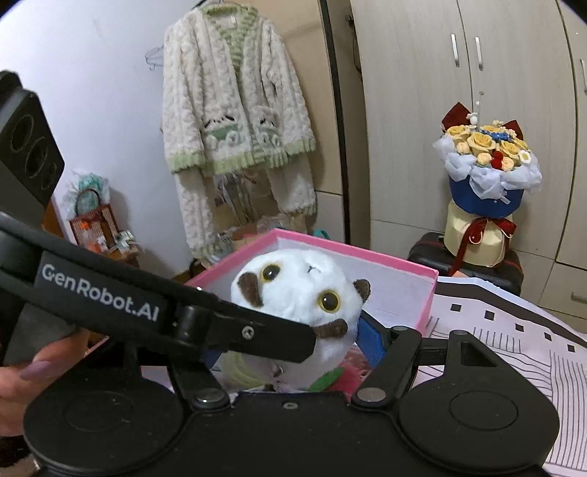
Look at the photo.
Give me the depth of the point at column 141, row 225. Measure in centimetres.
The range from the camera to the point at column 141, row 225 is 131.4 centimetres.
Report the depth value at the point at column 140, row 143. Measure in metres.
Looking through the camera, the point at column 140, row 143 is about 1.166 metres away.
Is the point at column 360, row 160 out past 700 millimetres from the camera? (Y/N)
Y.
